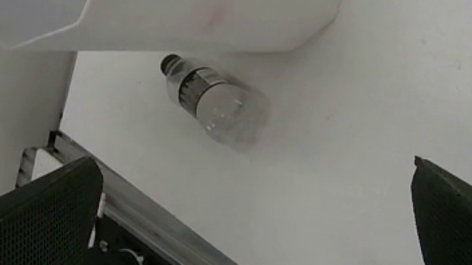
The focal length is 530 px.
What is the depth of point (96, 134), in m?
0.769
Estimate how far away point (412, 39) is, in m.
0.484
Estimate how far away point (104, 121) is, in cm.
75.8
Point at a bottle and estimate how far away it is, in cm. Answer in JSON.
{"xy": [227, 107], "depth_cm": 56.6}
